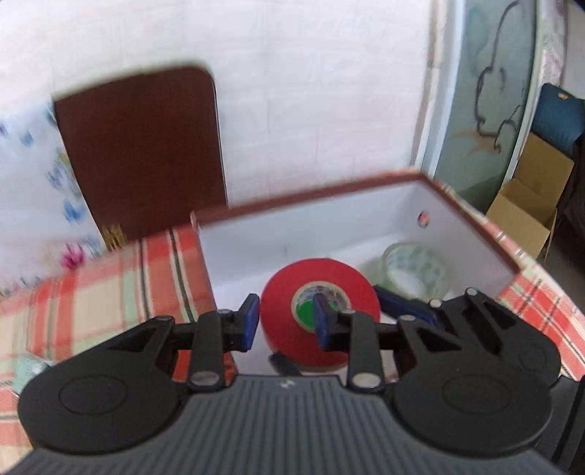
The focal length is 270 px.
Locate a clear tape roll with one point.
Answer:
(417, 271)

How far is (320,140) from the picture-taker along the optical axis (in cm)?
47.1

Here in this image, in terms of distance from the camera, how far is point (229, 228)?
255 millimetres

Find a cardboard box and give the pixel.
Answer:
[526, 205]

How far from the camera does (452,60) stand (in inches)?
17.35

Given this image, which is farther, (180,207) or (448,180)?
(448,180)

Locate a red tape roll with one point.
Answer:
(277, 310)

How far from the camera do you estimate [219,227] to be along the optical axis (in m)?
0.25

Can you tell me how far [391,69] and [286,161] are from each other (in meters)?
0.29

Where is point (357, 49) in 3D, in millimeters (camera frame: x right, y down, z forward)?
(127, -331, 387)

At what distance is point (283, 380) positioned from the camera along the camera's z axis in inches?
2.37

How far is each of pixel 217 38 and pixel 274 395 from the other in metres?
0.39

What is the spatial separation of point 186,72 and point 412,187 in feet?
1.07

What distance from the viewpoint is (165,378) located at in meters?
0.06

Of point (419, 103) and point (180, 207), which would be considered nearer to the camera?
point (180, 207)

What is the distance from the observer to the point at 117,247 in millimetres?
361

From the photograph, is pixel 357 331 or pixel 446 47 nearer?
pixel 357 331

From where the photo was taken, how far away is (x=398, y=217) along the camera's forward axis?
1.159 feet

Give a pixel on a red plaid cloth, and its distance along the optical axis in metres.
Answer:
(109,292), 0.297 metres

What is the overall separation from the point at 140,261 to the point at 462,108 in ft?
2.75

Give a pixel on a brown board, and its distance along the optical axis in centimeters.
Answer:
[143,154], 31.2 centimeters

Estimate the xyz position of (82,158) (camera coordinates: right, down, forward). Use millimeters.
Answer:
(-260, -101, 268)
